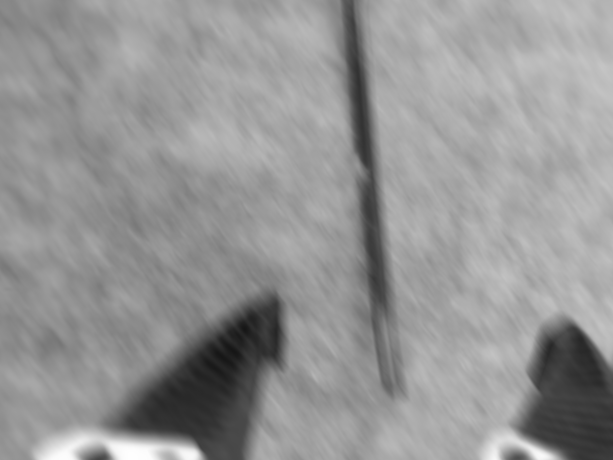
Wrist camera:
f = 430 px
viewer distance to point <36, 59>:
13 cm
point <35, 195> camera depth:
13 cm
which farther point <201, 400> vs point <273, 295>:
Point <273, 295>
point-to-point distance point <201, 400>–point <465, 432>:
8 cm
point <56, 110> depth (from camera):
13 cm
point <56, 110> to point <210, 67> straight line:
5 cm
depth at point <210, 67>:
13 cm
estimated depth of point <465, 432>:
13 cm
